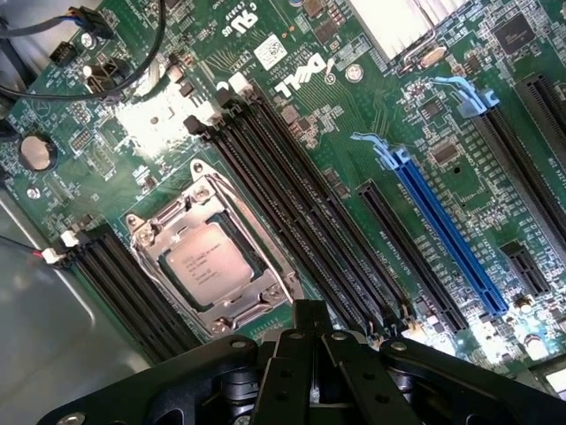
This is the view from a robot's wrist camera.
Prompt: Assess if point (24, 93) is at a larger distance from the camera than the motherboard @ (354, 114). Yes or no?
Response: yes

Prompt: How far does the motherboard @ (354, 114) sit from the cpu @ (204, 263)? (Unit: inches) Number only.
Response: 4.5

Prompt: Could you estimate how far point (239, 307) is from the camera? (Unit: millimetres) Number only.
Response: 203

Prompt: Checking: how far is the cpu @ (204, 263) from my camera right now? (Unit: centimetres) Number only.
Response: 19.8

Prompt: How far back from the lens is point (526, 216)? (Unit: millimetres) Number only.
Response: 165

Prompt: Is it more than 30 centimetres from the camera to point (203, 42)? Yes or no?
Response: no

